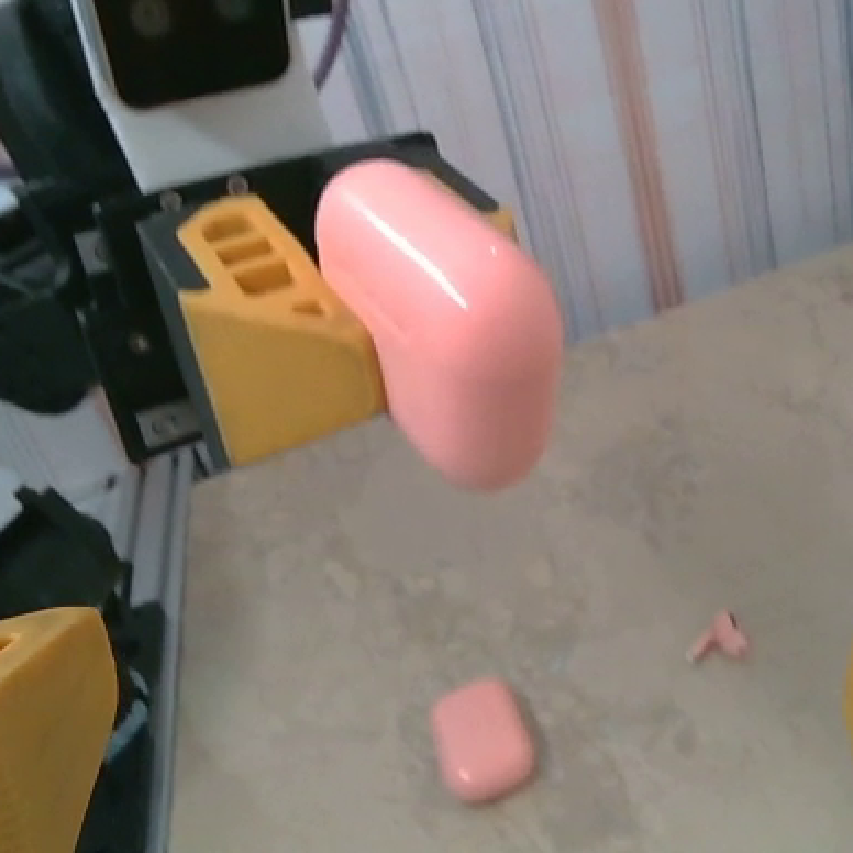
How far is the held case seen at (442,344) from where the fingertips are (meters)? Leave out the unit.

0.047

